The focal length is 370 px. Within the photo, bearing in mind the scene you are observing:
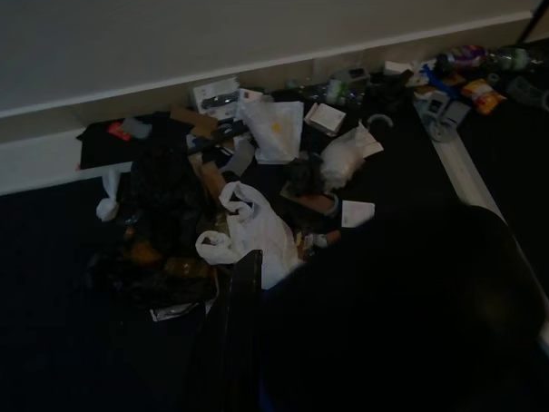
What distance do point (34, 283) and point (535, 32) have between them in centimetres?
126.2

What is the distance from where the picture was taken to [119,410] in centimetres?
62.6

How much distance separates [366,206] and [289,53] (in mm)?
385

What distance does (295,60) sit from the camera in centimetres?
84.3

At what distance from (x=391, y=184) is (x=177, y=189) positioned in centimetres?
44.0

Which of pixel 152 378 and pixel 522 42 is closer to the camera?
pixel 152 378

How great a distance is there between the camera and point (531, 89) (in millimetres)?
829

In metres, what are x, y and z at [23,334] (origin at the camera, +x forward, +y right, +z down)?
(0.682, -0.466, 0.238)

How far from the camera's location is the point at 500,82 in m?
0.86

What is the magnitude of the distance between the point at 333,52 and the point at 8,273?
32.70 inches

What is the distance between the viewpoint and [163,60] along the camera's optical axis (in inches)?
30.64

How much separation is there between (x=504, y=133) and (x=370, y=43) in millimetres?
356

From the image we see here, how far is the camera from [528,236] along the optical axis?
71.2 centimetres

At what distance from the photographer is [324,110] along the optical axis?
86.1cm

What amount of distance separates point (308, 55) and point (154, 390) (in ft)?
2.46

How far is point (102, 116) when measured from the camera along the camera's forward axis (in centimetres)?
86.4

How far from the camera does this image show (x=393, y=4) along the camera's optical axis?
2.527 feet

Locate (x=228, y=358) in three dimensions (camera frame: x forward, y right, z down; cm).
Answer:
(7.7, -1.0, 3.2)

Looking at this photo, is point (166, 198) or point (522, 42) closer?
point (166, 198)

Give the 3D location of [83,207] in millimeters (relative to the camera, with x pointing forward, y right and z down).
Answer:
(786, -407, 3)
